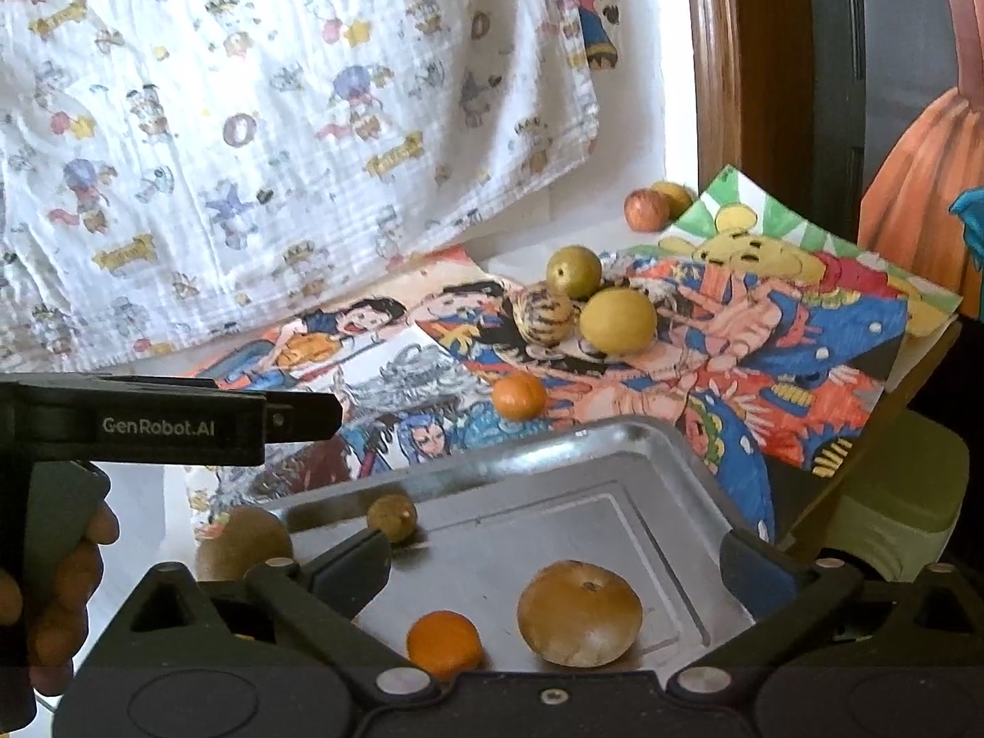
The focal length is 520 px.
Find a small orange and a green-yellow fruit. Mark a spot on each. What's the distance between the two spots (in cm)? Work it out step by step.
Small orange: pixel (520, 393), depth ~ 35.2 cm
Green-yellow fruit: pixel (619, 318), depth ~ 39.6 cm
Gap in the image plane ~ 9.5 cm
Depth gap = 39.6 - 35.2 = 4.4 cm
Straight-line distance = sqrt(gap in the image plane**2 + depth gap**2) = sqrt(9.5**2 + 4.4**2) = 10.5 cm
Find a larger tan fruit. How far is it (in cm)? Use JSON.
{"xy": [581, 616], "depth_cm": 19.3}
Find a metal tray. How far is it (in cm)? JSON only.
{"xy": [619, 495], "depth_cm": 29.1}
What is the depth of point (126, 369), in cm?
42.9
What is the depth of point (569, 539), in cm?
27.0
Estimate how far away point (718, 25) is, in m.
0.519
